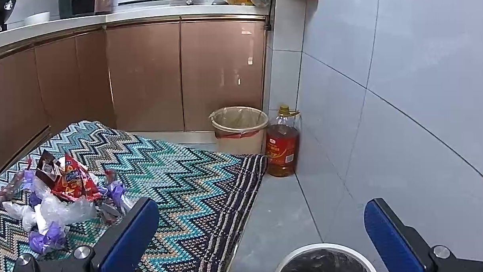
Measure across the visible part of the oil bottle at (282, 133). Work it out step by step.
True size ≈ 36.2 cm
Opposite edges: (281, 176), (284, 104)
Size in the image = √((284 - 281)² + (176 - 104)²) = 72 px
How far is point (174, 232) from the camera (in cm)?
31.3
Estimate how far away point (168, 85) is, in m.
1.26
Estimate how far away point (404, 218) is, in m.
0.42
